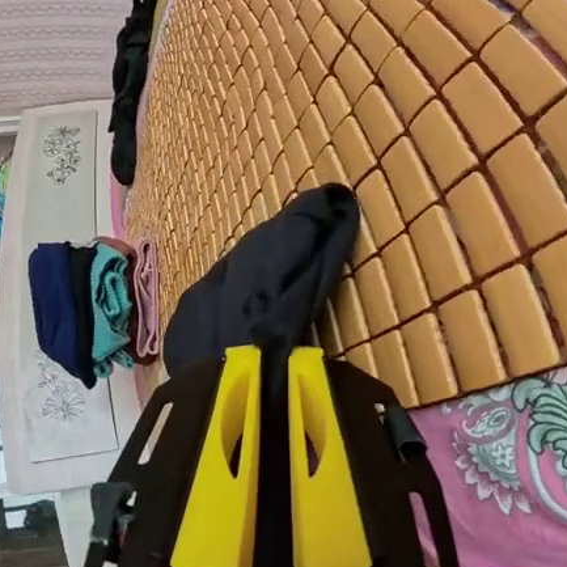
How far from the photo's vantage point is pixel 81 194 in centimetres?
175.0

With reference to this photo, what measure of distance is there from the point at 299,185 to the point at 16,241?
183.1 cm

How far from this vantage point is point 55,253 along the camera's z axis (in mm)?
788

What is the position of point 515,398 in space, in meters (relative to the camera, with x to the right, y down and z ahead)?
(0.101, 0.046, 0.136)

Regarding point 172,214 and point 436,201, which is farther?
point 172,214

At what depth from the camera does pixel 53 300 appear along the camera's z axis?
81.6 centimetres

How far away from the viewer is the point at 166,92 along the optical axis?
0.725m

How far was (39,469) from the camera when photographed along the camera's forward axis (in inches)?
46.46

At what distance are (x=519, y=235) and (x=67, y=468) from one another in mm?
1662

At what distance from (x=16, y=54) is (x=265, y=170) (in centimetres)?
217.8

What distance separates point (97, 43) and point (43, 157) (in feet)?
2.338

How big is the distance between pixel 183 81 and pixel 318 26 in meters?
0.445

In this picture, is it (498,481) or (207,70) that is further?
(207,70)

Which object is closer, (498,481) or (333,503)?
(333,503)

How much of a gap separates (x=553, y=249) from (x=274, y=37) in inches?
12.23

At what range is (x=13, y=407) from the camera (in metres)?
1.240

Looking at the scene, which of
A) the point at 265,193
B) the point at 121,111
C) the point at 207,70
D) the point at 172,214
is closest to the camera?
the point at 265,193

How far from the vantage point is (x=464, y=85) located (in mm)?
146

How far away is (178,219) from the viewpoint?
0.642 m

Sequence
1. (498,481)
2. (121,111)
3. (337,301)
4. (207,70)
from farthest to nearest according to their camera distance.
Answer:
1. (121,111)
2. (207,70)
3. (337,301)
4. (498,481)

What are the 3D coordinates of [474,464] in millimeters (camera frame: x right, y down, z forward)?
(94, 83, 148)

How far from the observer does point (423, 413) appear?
17.7 centimetres

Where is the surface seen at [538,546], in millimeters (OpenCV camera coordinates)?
(120, 112, 114)
